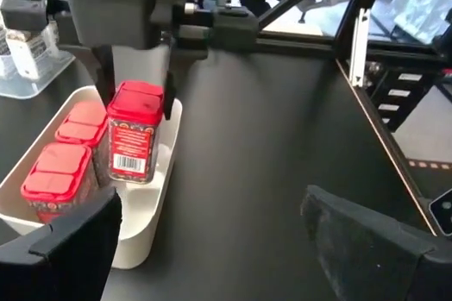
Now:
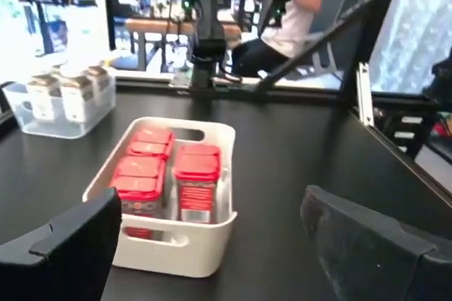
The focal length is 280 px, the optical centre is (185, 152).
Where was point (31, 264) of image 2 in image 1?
on the gripper
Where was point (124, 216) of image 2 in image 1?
[30, 223]
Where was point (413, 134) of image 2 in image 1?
[408, 93]
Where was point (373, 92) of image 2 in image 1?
[371, 44]
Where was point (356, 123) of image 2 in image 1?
[345, 83]
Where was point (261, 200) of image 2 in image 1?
[210, 180]
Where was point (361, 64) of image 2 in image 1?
[363, 10]
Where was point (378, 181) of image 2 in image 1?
[342, 160]
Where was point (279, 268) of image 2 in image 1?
[207, 260]
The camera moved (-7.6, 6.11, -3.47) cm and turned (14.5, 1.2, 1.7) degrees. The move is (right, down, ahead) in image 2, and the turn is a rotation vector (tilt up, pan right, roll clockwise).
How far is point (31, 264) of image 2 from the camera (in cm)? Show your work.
Match in image 1: it moves with the camera, so can't triangulate
Depth by eye ≈ 5.4 cm
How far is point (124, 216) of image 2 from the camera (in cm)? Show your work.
Match in image 1: (30, 223)
Lens distortion: small
Without the rotation = (30, 223) rotated by (-14.5, -1.2, -1.7) degrees = (8, 313)
Shift in x = 8 - 124 = -116 px
Pixels from centre = 8 - 185 = -177 px
Depth = (focal length · move right - pixels from centre · move ahead) / shift = (280 · (-7.6) - (-177) · (-3.47)) / (-116) = (-2128 - 614.19) / (-116) = -2742.19 / (-116) = 23.6 cm
